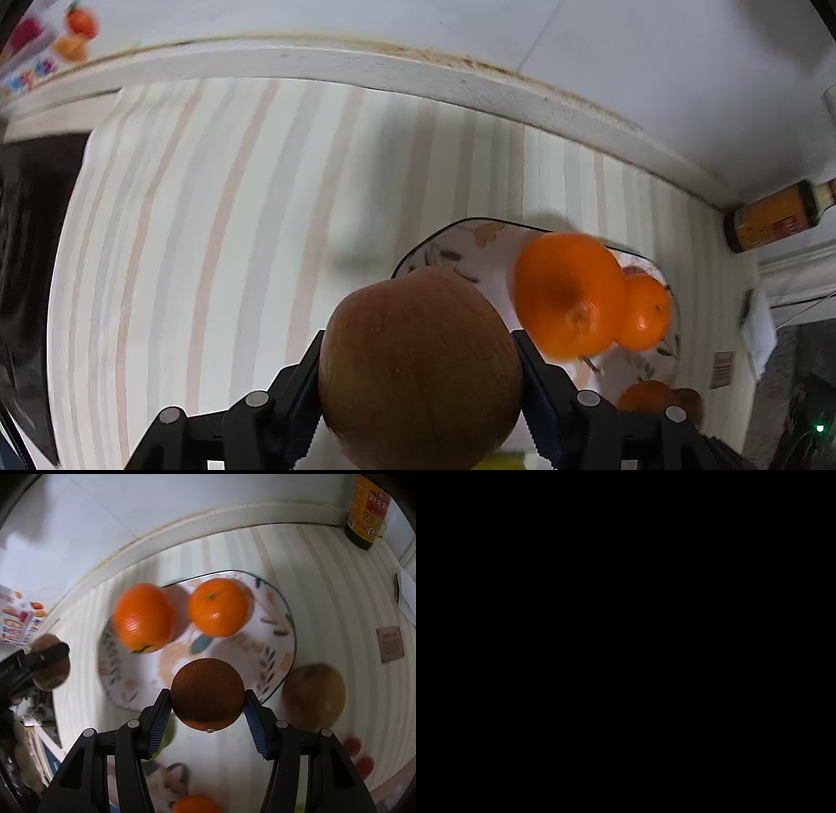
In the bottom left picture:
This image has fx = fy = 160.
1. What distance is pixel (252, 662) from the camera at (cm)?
16.3 centimeters, roughly.
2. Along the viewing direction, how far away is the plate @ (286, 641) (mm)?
Maybe 141 millimeters.
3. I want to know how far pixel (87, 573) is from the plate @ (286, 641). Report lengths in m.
They're about 0.406 meters apart.
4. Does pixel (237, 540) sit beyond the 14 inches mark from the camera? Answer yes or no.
no
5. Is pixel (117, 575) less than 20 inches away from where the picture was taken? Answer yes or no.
yes
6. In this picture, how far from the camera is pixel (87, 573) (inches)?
Pixel (87, 573) sits about 10.2 inches away.
